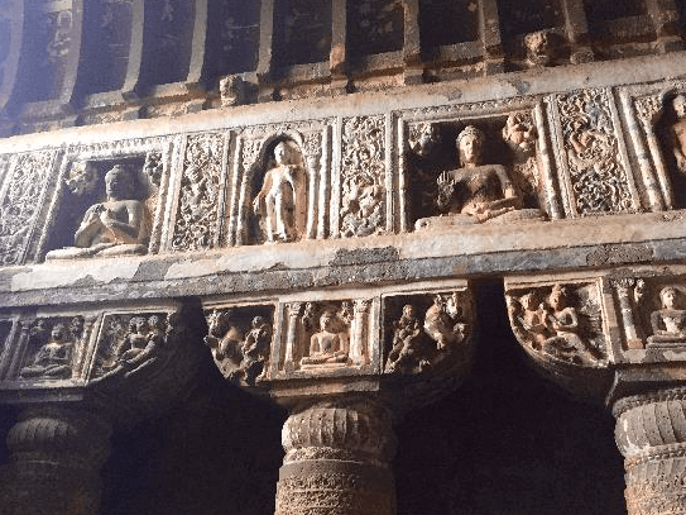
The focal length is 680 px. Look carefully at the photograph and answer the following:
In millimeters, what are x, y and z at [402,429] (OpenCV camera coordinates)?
(501, 1451, 5716)

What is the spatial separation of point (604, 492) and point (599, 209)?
7.18 feet

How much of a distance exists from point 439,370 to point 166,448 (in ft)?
9.66

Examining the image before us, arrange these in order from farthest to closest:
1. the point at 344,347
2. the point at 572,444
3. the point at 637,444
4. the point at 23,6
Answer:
the point at 23,6
the point at 572,444
the point at 344,347
the point at 637,444

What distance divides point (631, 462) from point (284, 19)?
16.0 feet

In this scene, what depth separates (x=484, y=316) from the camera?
481 centimetres

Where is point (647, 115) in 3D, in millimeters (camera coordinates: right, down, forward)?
(2208, -1026, 4934)

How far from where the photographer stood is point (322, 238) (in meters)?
4.96

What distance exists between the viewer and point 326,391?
14.3 ft

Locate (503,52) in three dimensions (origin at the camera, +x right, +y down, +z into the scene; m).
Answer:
(1.34, -1.71, 5.69)

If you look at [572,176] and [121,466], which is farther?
[121,466]

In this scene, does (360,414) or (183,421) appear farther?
(183,421)

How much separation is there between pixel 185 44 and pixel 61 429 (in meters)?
3.92

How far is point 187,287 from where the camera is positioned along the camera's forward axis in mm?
4921

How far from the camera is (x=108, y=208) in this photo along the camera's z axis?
568 centimetres

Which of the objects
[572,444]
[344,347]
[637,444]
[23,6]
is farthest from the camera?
[23,6]

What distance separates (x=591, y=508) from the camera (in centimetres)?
509

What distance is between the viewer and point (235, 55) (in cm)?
662

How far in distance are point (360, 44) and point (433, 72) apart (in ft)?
2.88

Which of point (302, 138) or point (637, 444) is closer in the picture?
point (637, 444)

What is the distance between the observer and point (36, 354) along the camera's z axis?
16.5 ft

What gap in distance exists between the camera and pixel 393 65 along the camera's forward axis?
234 inches

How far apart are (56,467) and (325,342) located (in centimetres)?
207
